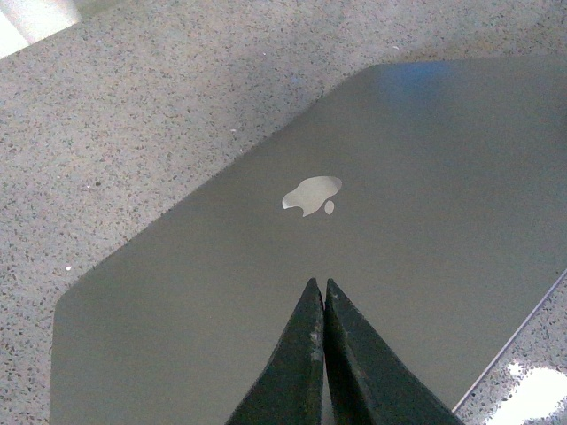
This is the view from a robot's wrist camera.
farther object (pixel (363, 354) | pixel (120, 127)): pixel (120, 127)
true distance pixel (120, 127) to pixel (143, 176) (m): 0.05
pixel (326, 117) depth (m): 0.30
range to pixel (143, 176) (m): 0.27
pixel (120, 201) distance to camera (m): 0.27
